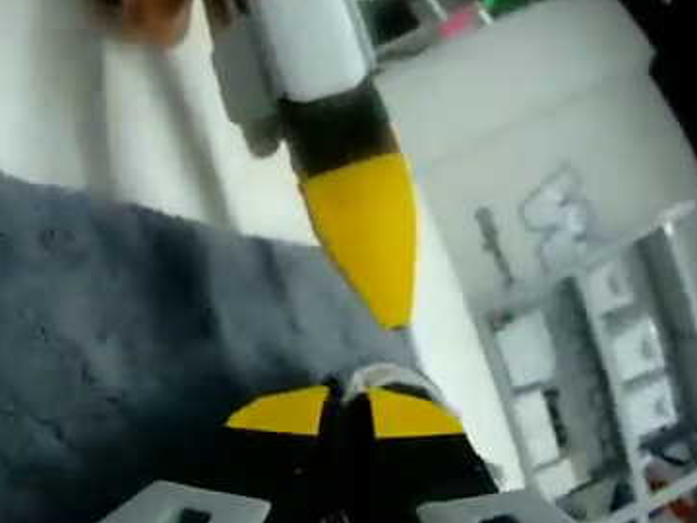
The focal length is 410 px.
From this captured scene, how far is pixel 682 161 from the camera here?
6.629ft

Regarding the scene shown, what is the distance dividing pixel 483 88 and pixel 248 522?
9.341 ft

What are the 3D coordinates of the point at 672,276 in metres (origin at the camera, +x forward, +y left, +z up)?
(1.726, -1.761, -0.159)

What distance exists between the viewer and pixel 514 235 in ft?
8.01

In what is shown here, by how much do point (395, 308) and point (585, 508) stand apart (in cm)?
292.9

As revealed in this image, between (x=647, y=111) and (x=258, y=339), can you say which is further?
(x=647, y=111)

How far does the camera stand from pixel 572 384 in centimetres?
226.7

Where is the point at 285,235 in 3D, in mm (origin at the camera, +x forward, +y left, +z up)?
(234, 36, 15)

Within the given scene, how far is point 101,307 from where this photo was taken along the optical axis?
88 millimetres

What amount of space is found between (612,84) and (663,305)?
4.875ft

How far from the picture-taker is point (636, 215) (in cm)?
216.4

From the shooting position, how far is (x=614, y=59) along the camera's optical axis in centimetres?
214.6

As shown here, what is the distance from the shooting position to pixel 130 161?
130mm

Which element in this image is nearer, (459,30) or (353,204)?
(353,204)

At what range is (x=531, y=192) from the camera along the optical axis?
2.40 m

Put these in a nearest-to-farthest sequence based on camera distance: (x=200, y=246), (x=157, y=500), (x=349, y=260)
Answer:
(x=157, y=500) < (x=349, y=260) < (x=200, y=246)

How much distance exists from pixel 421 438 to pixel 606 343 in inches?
84.22

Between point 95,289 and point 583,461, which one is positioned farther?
point 583,461

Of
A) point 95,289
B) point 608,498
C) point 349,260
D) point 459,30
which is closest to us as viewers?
point 95,289

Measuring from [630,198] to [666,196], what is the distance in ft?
0.96

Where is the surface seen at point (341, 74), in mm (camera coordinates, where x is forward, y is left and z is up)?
(98, 1, 48)

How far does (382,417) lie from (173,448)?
0.06 m

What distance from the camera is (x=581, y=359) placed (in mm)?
2251
